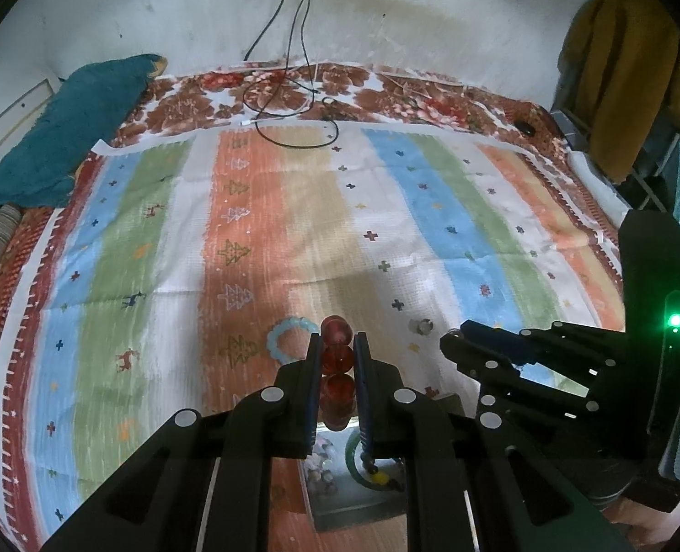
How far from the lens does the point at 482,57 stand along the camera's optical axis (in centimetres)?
71.8

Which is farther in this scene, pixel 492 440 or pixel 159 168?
pixel 159 168

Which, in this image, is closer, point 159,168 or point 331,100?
point 159,168

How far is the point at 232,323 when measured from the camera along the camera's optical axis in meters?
0.287

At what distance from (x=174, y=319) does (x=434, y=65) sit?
107.8 cm

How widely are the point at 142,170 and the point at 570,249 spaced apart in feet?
2.981

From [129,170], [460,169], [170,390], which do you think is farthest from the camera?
[460,169]

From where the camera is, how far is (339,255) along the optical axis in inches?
14.36

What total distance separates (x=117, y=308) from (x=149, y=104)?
25.59 inches

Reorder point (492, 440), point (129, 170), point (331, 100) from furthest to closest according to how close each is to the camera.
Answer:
point (331, 100), point (129, 170), point (492, 440)

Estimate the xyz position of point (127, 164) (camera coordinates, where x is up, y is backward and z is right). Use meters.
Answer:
(0.232, -0.430, -0.443)

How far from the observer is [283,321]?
0.300 meters

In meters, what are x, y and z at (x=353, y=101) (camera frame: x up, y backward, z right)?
(0.474, -0.661, 0.037)

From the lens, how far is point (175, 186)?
39.9 centimetres

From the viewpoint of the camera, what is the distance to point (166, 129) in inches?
20.09

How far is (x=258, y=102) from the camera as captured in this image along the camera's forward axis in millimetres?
593

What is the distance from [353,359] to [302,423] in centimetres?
4.6

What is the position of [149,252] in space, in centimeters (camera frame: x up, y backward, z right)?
(3.2, -32.1, -26.0)

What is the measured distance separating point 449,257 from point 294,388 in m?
0.353

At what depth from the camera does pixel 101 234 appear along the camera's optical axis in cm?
32.6

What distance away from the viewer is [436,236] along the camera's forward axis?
40.9 centimetres

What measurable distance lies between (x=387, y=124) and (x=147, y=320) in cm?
65.7

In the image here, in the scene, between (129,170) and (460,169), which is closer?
(129,170)
